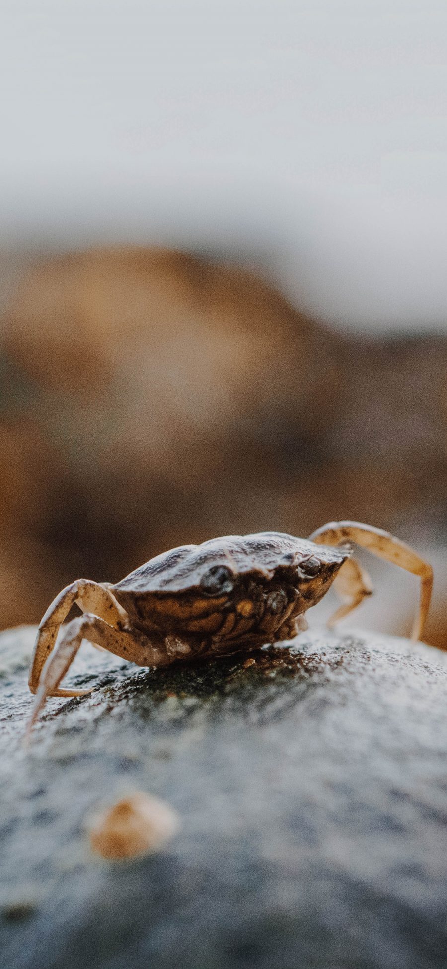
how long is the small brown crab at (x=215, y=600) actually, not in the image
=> 70 mm
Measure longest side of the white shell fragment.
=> 11 mm
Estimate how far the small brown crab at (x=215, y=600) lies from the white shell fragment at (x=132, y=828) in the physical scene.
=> 41 mm
